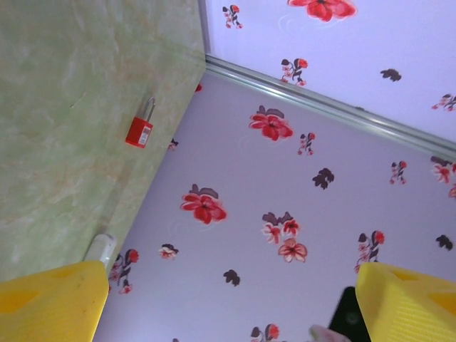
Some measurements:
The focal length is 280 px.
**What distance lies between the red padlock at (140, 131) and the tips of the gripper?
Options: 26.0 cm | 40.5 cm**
40.5 cm

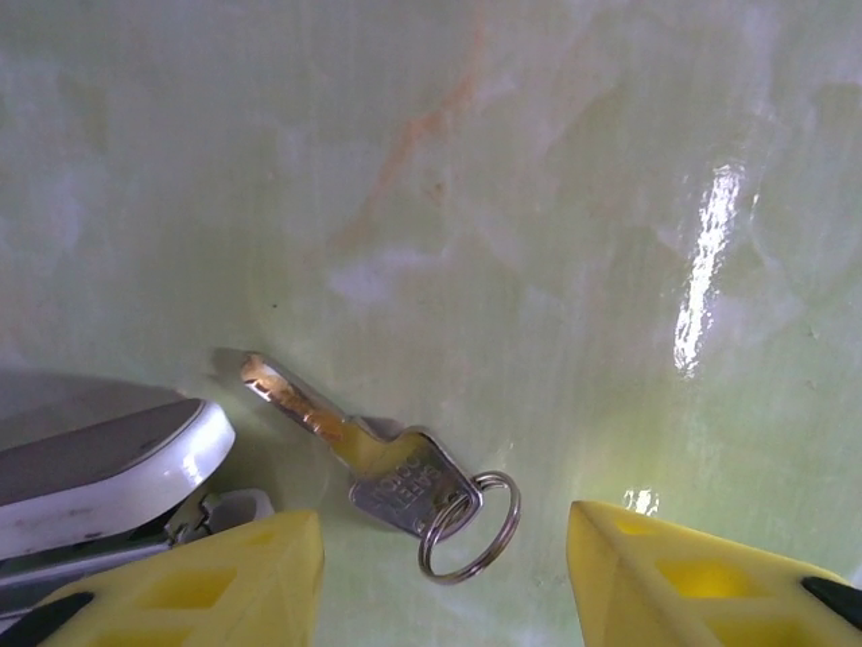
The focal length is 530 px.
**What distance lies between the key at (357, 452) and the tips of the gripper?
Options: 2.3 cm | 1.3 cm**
2.3 cm

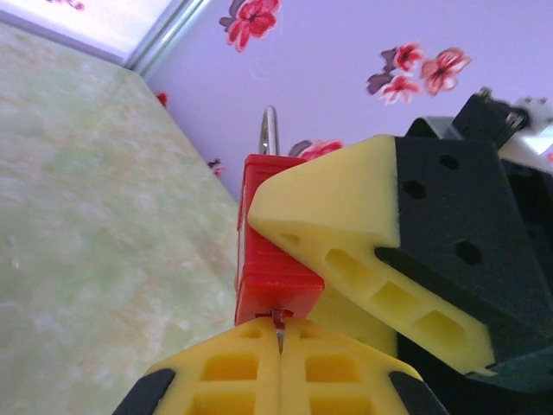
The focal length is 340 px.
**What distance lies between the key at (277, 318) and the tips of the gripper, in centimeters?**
0.9 cm.

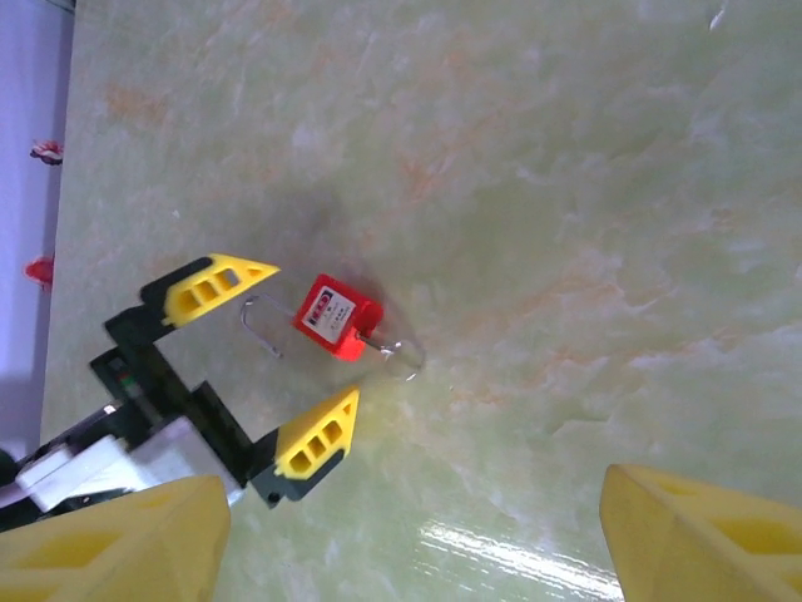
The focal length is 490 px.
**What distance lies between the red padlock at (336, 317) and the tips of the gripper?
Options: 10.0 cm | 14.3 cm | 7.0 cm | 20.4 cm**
20.4 cm

